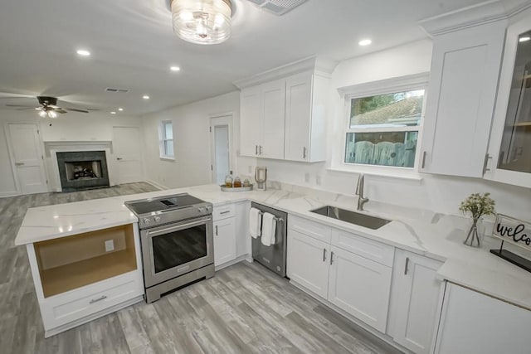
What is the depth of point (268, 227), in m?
2.520
